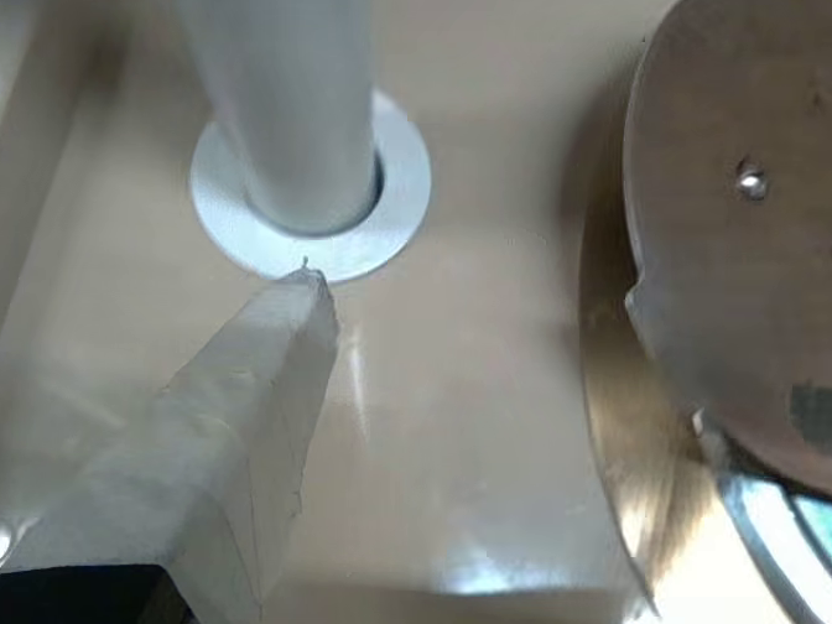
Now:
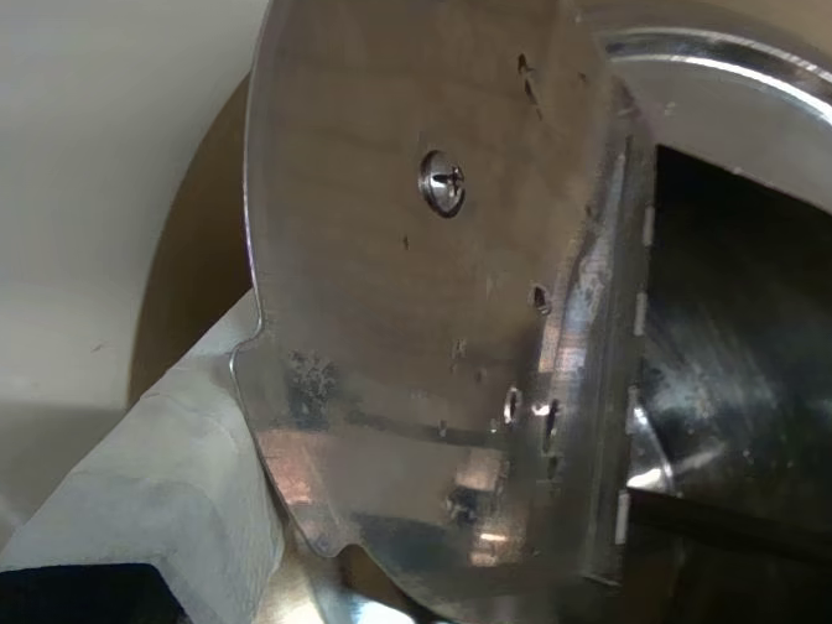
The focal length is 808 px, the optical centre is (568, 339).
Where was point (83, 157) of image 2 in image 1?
[538, 134]
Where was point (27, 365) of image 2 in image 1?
[517, 278]
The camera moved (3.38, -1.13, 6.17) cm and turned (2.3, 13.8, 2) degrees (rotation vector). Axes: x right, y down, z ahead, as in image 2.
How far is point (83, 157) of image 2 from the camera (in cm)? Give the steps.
Same point in image 1: (538, 134)
Lens distortion: small
Without the rotation = (538, 134) rotated by (-2.3, -13.8, -2) degrees = (332, 166)
Shift in x = 332 − 83 = 249 px
Pixels from centre = 332 − 568 = -236 px
Depth = (focal length × move right − pixels from centre × move ahead) ÷ shift = (808 × 3.38 − (-236) × 6.17) ÷ 249 = (2731.04 − (-1456.12)) ÷ 249 = 4187.16 ÷ 249 = 16.8 cm
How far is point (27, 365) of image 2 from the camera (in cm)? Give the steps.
Same point in image 1: (517, 278)
Lens distortion: small
Without the rotation = (517, 278) rotated by (-2.3, -13.8, -2) degrees = (313, 314)
Shift in x = 313 − 27 = 286 px
Pixels from centre = 313 − 568 = -255 px
Depth = (focal length × move right − pixels from centre × move ahead) ÷ shift = (808 × 3.38 − (-255) × 6.17) ÷ 286 = (2731.04 − (-1573.35)) ÷ 286 = 4304.39 ÷ 286 = 15.1 cm
